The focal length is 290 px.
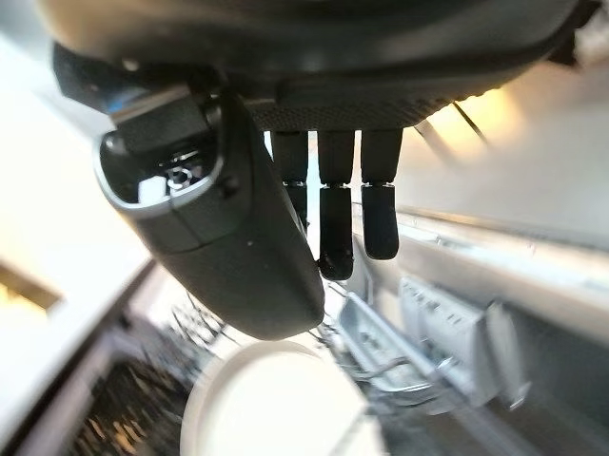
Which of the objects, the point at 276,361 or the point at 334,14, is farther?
the point at 276,361

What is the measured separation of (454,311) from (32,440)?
431mm

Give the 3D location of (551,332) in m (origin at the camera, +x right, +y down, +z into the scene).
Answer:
(0.198, 0.076, 0.228)

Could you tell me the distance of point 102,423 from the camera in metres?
0.369

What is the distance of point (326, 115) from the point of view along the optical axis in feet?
0.219

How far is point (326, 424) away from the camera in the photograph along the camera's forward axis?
0.294 meters

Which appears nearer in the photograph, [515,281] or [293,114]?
[293,114]

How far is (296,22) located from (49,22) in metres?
0.034

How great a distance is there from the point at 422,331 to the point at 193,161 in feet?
1.190

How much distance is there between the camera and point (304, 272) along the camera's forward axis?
0.249ft

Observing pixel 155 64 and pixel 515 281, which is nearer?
pixel 155 64

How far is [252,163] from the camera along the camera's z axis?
0.055 metres

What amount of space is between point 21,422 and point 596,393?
0.473 m

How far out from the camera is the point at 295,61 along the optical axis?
0.048 m

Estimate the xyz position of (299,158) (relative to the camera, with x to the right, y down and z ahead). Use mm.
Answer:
(-2, -35, 130)

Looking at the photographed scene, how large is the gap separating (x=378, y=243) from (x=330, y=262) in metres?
0.025

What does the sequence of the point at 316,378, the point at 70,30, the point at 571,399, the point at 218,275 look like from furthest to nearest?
the point at 316,378 > the point at 571,399 > the point at 218,275 > the point at 70,30

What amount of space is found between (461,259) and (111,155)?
337mm

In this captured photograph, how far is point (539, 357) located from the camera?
0.786 feet

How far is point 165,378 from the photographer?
19.40 inches

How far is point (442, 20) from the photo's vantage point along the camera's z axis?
0.140ft

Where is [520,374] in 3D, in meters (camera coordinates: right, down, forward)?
(0.194, 0.124, 0.256)

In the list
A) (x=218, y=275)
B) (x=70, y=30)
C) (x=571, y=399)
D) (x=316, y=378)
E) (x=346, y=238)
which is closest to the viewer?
(x=70, y=30)
